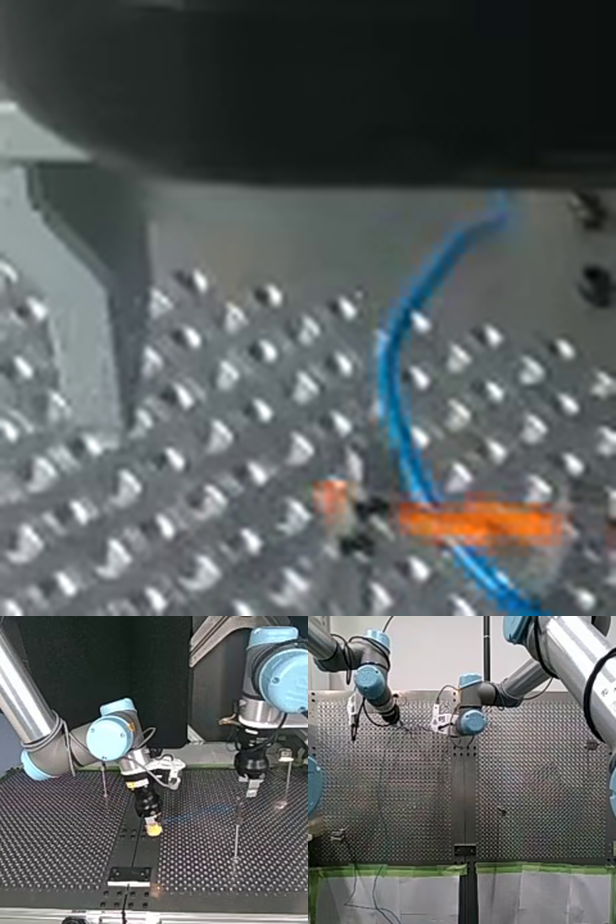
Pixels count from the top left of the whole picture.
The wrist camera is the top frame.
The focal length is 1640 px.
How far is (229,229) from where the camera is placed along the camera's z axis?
45.0 centimetres

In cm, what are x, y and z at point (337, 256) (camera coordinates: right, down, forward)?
(0.8, -1.4, 45.0)

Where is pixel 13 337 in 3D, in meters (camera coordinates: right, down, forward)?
(-0.073, 0.007, 0.408)

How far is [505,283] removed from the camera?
1.497 feet

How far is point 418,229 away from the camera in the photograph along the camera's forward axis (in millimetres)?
464

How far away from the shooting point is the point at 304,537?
1.259ft

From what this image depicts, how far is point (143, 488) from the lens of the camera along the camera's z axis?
38.5cm

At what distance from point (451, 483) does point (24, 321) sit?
0.115m

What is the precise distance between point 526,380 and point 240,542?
95mm

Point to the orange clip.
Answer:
[472, 526]

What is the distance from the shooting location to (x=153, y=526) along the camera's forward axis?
0.380 m

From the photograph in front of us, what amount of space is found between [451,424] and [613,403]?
0.149 feet

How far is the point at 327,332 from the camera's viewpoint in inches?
16.93

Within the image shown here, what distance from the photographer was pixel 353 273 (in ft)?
1.467
